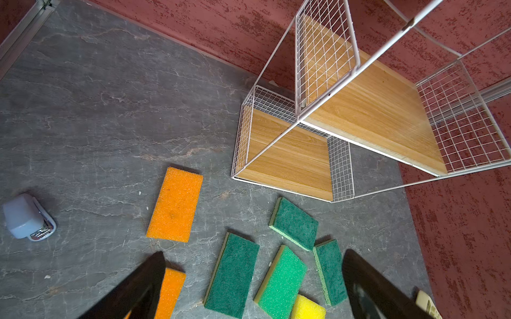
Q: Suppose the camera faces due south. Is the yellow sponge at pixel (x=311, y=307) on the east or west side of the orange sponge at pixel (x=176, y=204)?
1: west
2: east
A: 1: west
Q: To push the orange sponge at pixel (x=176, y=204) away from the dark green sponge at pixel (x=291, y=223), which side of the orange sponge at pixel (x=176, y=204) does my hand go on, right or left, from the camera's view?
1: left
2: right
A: 2: right
